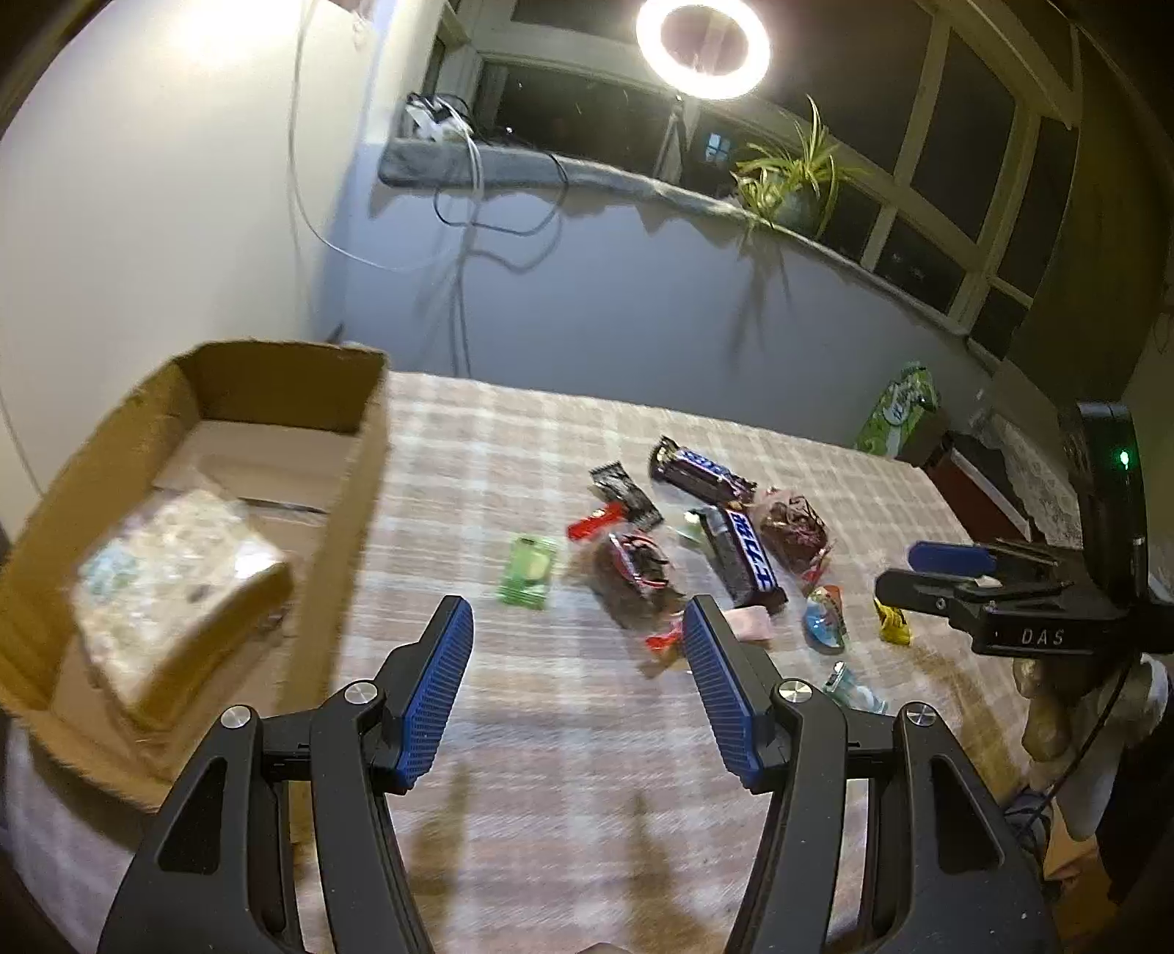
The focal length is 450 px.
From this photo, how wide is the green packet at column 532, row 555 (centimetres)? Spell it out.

two centimetres

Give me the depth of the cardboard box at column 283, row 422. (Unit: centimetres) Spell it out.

twenty-six centimetres

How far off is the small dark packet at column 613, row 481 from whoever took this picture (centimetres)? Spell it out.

twenty-nine centimetres

